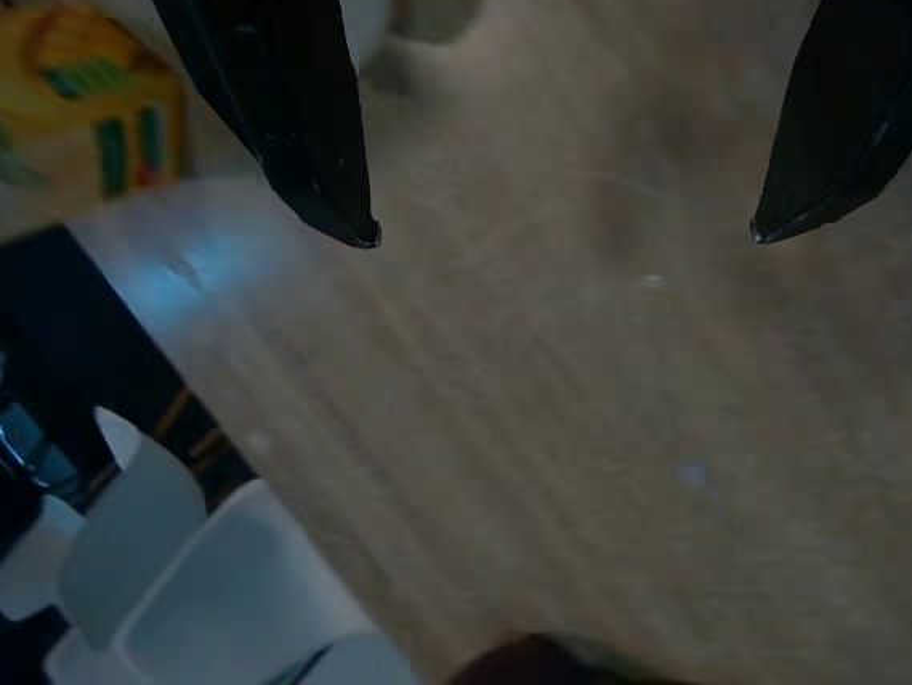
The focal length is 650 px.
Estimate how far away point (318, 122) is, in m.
0.084
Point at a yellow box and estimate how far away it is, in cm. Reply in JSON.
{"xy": [90, 106], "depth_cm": 27.8}
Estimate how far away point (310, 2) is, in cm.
8.0
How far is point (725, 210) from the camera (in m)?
0.187
